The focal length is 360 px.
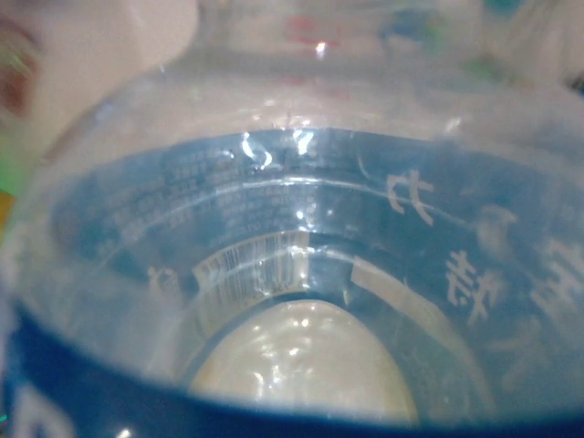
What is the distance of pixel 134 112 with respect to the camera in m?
0.198

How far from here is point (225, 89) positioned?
19.8 centimetres

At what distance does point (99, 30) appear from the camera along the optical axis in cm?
19.9

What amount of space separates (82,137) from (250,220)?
0.105 m

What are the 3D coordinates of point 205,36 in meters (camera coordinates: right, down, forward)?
(-0.044, -0.095, 0.185)

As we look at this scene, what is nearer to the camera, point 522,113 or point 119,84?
point 522,113

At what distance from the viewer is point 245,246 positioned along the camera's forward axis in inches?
7.70

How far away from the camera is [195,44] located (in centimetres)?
18.7

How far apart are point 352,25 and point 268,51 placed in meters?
0.045

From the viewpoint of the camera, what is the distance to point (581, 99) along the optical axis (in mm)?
154

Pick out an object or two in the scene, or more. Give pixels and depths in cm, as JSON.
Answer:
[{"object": "blue-labelled bottle", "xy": [302, 228], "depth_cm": 20.2}]

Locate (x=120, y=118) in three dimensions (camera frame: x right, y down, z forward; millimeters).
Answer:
(-94, -56, 197)

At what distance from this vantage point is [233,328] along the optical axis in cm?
18.6

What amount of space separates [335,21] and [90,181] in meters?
0.149

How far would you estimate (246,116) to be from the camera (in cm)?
19.6

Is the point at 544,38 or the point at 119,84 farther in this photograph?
the point at 119,84

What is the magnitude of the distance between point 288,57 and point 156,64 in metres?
0.072
